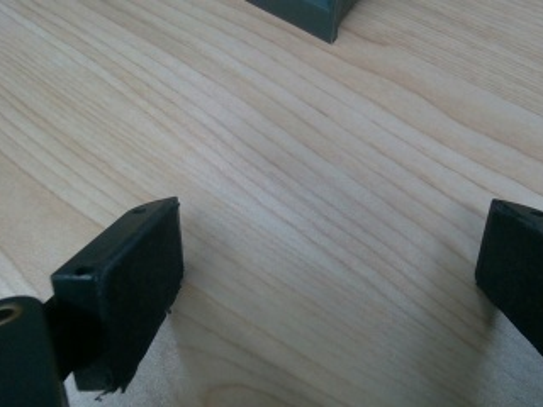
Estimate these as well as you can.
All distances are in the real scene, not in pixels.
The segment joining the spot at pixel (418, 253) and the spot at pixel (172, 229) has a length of 6.7 centimetres.
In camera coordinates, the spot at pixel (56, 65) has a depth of 14.5 centimetres.
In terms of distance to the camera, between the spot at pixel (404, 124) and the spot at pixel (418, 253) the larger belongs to the spot at pixel (404, 124).
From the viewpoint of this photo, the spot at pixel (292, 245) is 10.6 centimetres away.
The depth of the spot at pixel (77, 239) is 11.1 centimetres.
